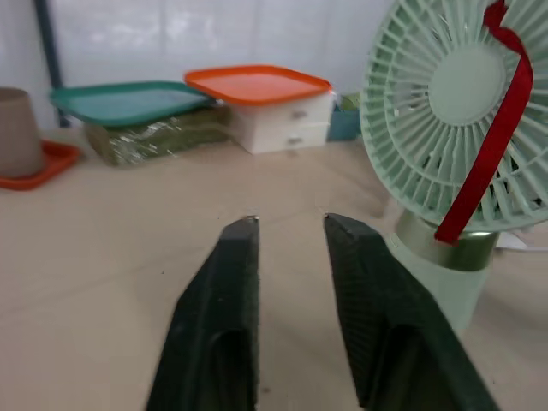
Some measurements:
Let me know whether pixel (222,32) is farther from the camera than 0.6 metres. yep
